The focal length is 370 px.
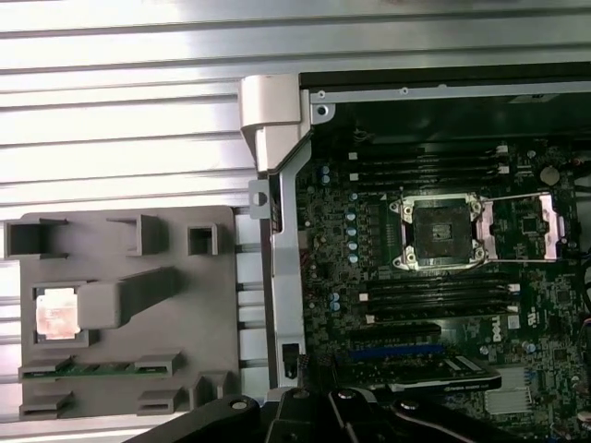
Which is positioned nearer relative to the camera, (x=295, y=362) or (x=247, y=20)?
(x=295, y=362)

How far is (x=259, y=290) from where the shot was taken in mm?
380

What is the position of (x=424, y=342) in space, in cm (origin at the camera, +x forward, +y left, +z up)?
(36.2, -12.9, -11.6)

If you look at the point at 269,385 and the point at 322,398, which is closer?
the point at 322,398

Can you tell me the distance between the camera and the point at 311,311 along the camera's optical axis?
1.183 feet

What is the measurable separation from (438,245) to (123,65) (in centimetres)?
37.5

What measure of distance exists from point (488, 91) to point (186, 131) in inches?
11.13

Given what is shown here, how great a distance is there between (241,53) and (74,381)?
37.8 cm

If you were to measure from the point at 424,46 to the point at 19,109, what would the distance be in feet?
1.417

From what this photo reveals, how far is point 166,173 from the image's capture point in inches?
14.98

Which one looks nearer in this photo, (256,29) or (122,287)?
(122,287)

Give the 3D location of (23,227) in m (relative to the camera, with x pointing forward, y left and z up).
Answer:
(0.347, 0.260, -0.001)

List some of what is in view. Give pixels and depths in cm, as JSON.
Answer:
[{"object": "cpu", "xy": [58, 312], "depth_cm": 35.4}, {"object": "socket", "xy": [443, 231], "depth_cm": 36.4}, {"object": "grey fixture", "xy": [211, 305], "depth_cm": 37.3}]

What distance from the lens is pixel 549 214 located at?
12.31 inches

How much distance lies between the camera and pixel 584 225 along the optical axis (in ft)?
1.255

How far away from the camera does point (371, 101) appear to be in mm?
218

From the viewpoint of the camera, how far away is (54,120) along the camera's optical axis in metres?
0.380

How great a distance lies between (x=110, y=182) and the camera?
1.246 ft
